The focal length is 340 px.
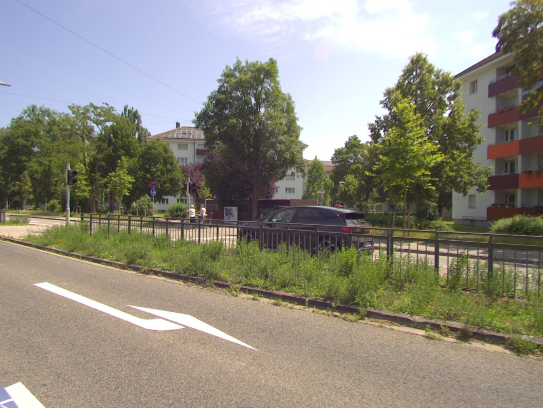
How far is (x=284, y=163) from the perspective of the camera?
29736 millimetres

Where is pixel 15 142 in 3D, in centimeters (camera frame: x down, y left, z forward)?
(-1052, 4483, 5621)

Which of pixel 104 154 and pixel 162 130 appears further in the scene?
pixel 162 130

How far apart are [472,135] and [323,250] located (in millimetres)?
20238

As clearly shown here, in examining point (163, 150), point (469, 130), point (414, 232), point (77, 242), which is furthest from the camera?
point (163, 150)

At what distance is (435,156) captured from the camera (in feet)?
50.5

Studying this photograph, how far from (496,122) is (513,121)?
48.1 inches

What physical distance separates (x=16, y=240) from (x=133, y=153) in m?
41.0

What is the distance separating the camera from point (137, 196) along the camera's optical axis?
42231mm

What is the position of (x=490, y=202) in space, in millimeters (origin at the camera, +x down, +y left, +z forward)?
(-157, -19288, 31511)

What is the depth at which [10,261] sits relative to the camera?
7.49 metres

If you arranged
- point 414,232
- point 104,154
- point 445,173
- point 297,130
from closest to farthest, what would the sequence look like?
point 414,232 → point 445,173 → point 297,130 → point 104,154

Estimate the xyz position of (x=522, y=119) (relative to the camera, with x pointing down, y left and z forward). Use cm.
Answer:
(-651, -1982, 2838)

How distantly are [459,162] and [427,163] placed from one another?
6.87m

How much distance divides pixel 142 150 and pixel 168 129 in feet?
85.0

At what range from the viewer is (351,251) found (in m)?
7.28

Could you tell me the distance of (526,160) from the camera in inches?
1118

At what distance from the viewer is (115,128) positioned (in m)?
48.5

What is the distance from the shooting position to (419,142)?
1693 cm

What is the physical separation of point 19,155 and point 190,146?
2966 centimetres

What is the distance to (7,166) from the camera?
55115mm

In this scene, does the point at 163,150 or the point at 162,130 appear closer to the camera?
the point at 163,150

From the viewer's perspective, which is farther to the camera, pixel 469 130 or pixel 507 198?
pixel 507 198
